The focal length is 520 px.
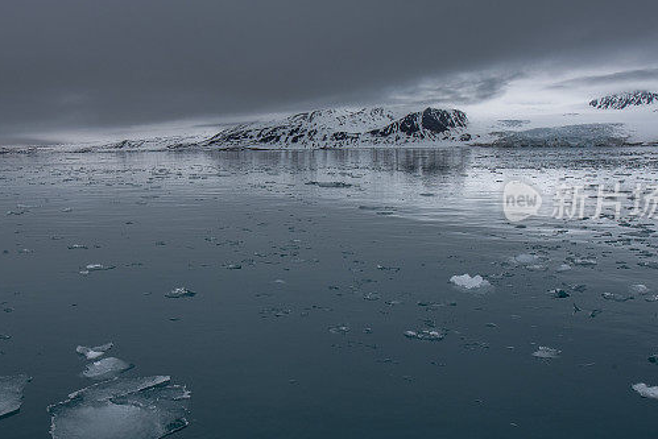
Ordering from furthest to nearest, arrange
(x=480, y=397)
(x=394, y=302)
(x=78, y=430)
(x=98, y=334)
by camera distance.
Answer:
1. (x=394, y=302)
2. (x=98, y=334)
3. (x=480, y=397)
4. (x=78, y=430)

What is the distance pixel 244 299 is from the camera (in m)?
9.36

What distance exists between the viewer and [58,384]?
599 cm

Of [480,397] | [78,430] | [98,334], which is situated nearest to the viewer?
[78,430]

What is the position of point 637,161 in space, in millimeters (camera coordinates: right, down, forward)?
(36191, -6972, 66599)

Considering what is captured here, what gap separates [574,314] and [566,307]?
12.3 inches

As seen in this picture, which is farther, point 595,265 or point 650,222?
point 650,222

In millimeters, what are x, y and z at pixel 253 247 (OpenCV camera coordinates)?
(-2064, 750, 13936)

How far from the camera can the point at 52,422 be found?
5.18 meters

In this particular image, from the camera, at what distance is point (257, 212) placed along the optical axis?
20804 mm

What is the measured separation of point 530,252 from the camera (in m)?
13.3

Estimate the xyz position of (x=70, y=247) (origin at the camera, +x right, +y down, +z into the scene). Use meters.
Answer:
(-7.16, 0.78, 13.72)

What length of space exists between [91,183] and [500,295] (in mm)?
35715

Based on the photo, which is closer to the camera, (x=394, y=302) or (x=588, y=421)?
(x=588, y=421)

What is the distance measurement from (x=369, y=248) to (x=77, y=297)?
7.27 meters

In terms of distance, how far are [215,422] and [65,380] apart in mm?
2212

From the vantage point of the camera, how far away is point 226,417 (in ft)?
17.7

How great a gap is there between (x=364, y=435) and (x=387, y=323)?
3174mm

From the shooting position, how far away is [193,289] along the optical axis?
10.0 m

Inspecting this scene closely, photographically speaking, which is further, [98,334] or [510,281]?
[510,281]

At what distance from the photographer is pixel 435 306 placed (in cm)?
911

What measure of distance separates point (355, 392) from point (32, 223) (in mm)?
16170

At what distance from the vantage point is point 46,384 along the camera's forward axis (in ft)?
19.6
